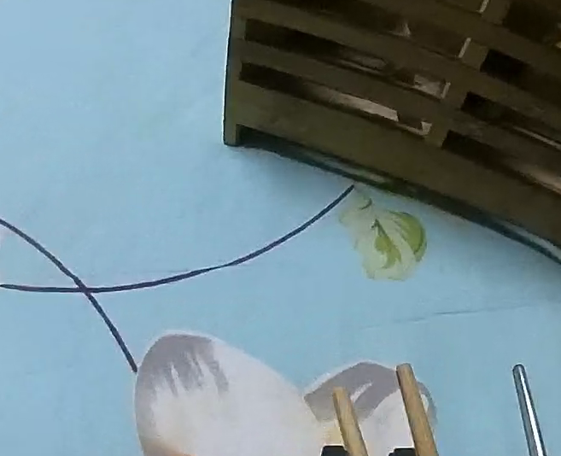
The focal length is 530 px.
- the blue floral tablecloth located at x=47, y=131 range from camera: 18.1 centimeters
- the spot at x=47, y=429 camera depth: 11.6 centimeters
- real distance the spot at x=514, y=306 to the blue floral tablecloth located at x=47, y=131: 17.5 centimeters
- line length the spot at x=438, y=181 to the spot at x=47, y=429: 13.9 centimeters
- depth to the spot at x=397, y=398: 13.2 centimeters
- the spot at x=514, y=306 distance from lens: 15.7 centimeters
